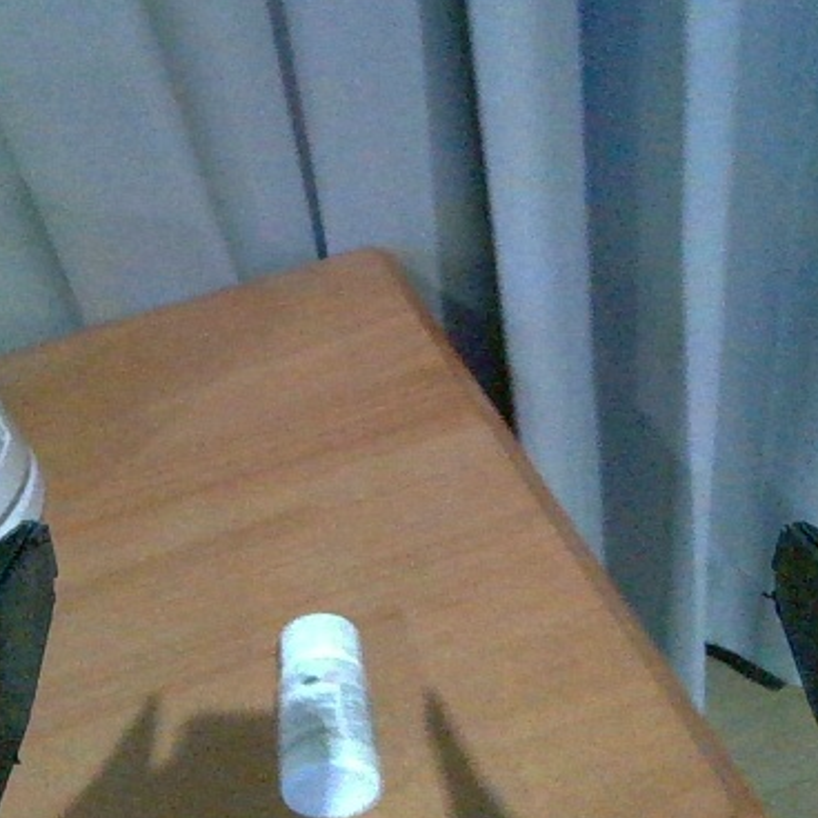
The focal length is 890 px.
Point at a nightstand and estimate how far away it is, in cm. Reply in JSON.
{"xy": [294, 459], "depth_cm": 40.2}
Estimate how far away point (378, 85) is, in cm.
47.6
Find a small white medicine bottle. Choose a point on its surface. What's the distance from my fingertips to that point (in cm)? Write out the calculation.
Where the fingertips would meet: pixel (405, 556), depth ≈ 10.0 cm
Small white medicine bottle: pixel (330, 714), depth ≈ 25.9 cm
Ahead = object depth - fingertip depth = 25.9 - 10.0 = 15.9 cm
Right of the fingertips ≈ -1.0 cm
Down from the fingertips ≈ 8.2 cm
Total distance = √(ahead² + right² + down²) = √(15.9² + (-1.0)² + 8.2²) = 17.9 cm
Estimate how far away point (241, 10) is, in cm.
45.3
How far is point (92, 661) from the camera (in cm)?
32.7
